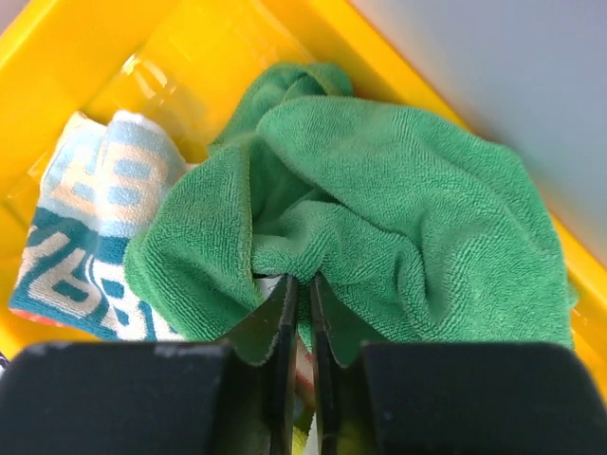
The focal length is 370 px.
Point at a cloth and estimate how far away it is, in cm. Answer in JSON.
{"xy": [108, 177], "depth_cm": 19.0}
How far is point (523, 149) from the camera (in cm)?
15.2
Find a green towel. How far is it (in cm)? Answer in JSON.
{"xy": [420, 217], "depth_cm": 14.2}
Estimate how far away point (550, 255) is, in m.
0.14
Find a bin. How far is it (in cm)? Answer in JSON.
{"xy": [175, 62], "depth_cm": 23.5}
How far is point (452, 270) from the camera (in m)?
0.13
